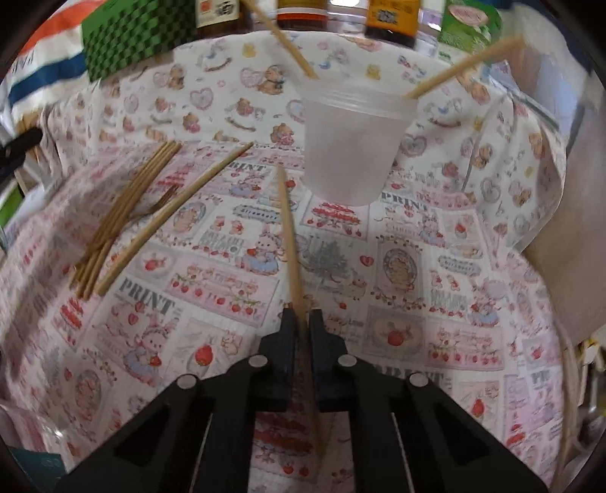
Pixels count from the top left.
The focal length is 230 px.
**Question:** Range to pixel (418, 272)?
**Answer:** Around 15.7 cm.

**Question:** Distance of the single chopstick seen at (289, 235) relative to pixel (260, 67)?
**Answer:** That's roughly 19.1 cm.

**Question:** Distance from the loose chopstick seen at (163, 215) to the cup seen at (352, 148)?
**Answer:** I'd say 16.4 cm.

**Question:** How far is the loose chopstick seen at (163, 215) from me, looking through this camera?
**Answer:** Roughly 17.4 cm from the viewpoint.

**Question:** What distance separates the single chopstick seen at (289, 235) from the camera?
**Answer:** Close to 17.0 cm.

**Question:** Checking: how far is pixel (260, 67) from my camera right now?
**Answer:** The camera is 18.5 cm from pixel (260, 67).

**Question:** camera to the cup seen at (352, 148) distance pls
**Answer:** 15.0 cm from the camera.

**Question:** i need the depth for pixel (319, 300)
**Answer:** 13.9 cm.

